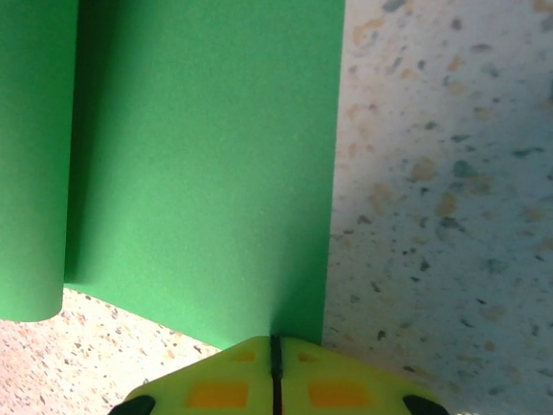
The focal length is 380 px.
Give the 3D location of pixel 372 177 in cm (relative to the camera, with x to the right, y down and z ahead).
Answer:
(1.7, -0.5, 6.8)

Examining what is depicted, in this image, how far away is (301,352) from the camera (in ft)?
0.260

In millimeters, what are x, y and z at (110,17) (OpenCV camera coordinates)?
(-37, -42, 83)

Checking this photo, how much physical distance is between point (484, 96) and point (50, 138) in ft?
0.311

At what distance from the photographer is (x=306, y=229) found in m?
0.077

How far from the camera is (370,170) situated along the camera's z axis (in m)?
0.068

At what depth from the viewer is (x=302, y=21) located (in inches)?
2.54

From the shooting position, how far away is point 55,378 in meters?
0.163

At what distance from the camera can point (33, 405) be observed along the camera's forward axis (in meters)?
0.189

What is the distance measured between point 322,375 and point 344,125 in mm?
46

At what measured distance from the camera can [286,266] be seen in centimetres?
8.2

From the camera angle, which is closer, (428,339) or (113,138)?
(428,339)

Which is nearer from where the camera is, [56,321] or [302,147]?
[302,147]

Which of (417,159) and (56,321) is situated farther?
(56,321)

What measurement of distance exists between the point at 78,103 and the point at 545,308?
0.364ft

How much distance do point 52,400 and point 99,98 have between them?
0.158 m

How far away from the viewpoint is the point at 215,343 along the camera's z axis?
0.334 feet

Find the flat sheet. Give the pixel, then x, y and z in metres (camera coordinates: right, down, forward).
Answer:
[204,157], at (-0.016, -0.011, 0.083)
